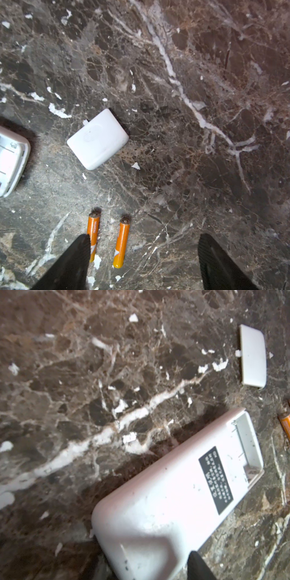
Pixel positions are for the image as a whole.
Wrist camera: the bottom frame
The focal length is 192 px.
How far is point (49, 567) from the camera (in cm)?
8.6
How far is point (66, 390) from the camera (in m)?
0.093
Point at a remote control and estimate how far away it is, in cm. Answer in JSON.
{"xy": [175, 500], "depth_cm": 9.9}
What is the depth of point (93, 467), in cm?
9.8
